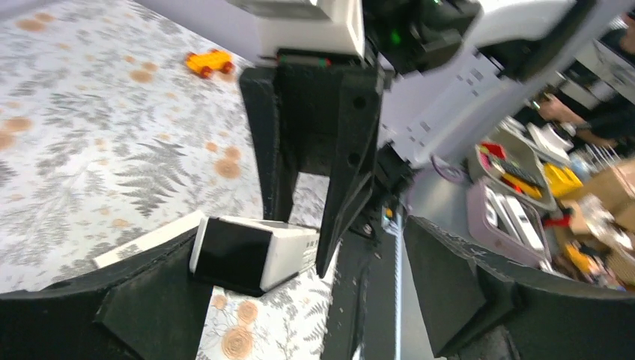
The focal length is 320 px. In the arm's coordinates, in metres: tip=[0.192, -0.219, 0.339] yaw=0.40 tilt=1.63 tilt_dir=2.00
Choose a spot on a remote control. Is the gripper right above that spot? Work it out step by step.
Remote control: pixel (254, 253)
Where the gripper would land: below the image
Error right in the image ≈ -0.029 m
Error up in the image ≈ -0.036 m, ignoring height (the point only appears above the landing spot because of the viewpoint)
Image right, in the arm's axes = (cos(yaw), sin(yaw)) = (cos(0.40), sin(0.40)) = (0.921, 0.389)
Image up, in the arm's axes = (-sin(yaw), cos(yaw)) = (-0.389, 0.921)
Move = error right × image right + error up × image up = -0.029 × (0.921, 0.389) + (-0.036) × (-0.389, 0.921) = (-0.013, -0.044) m
New position = tip + move = (0.192, -0.219) + (-0.013, -0.044) = (0.179, -0.263) m
Distance to move = √((-0.013)² + (-0.044)²) = 0.046 m
Lined up (within 0.02 m)? 0.046 ≥ 0.02, so no
